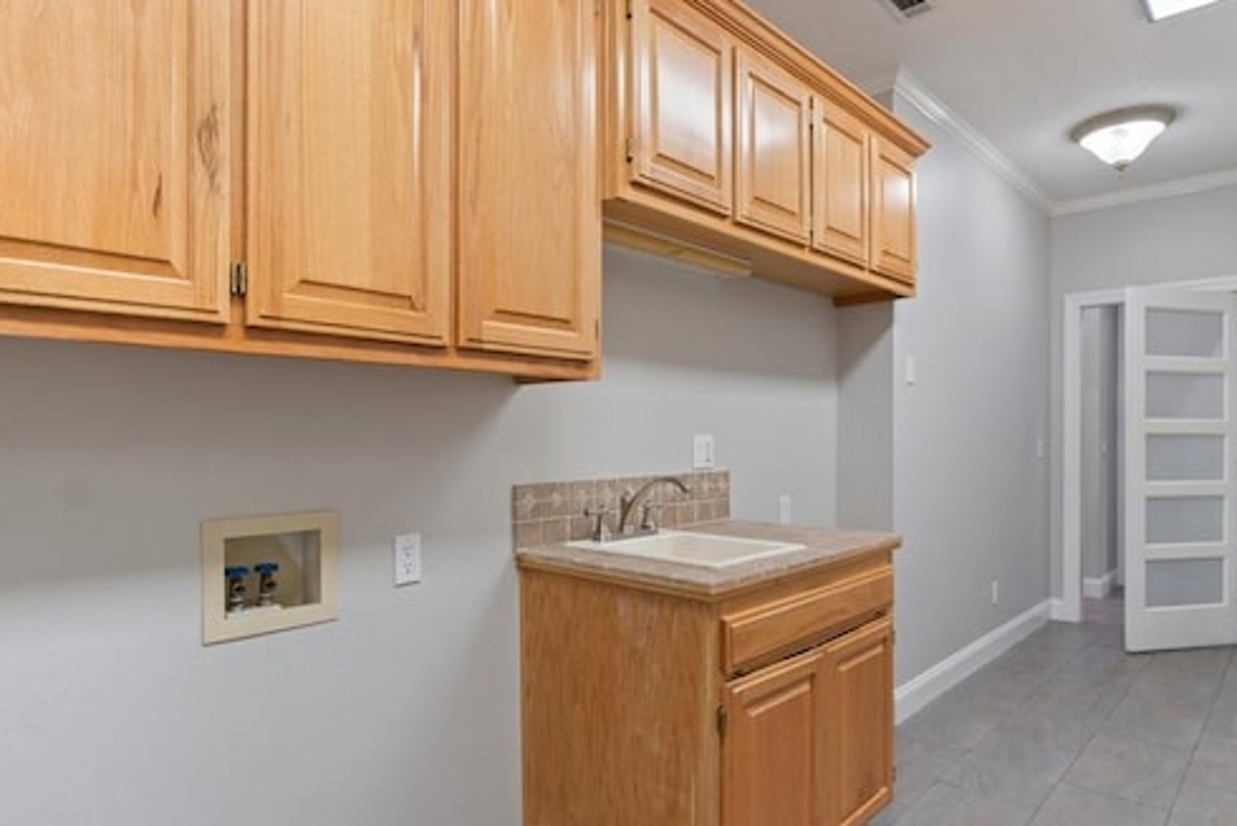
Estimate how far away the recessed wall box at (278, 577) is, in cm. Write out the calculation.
Edges: (200, 577), (338, 577)
True size ~ 30.3 cm
Size in pixels = 338 - 200 = 138 px
Focal length ~ 750 px
Depth = focal length * true size / size in pixels = 750 * 30.3 / 138 = 164.7 cm
